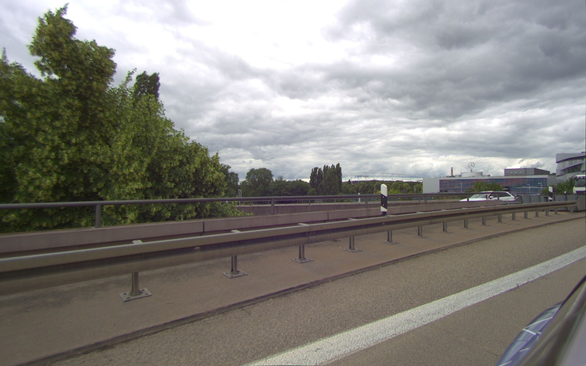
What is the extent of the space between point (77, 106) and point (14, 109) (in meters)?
1.12

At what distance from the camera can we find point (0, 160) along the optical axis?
6552 mm

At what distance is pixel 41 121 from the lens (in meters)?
6.46

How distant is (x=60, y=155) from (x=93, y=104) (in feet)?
4.75

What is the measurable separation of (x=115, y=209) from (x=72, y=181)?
1.44m

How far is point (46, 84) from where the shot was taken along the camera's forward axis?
6.60 metres

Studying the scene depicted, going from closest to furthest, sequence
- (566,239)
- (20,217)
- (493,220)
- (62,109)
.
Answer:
(20,217) → (62,109) → (566,239) → (493,220)

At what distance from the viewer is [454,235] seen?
7856 millimetres

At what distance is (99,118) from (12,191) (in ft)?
7.62

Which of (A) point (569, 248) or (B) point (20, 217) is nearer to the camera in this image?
(B) point (20, 217)

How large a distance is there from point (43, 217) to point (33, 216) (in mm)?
172

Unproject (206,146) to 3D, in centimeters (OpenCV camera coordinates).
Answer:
(-245, -95, 894)

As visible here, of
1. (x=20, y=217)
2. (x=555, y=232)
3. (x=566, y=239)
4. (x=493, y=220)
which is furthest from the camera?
(x=493, y=220)

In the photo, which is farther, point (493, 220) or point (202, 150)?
point (493, 220)

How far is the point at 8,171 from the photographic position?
260 inches

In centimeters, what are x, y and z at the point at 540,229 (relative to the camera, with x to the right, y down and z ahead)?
(794, 152, 955)

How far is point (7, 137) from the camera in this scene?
22.9ft

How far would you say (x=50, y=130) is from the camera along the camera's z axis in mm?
6486

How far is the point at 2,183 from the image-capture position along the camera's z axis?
6.44m

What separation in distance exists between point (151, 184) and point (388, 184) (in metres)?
5.88

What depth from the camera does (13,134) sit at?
712 centimetres

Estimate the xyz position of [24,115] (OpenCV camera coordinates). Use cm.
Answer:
(-579, -136, 662)
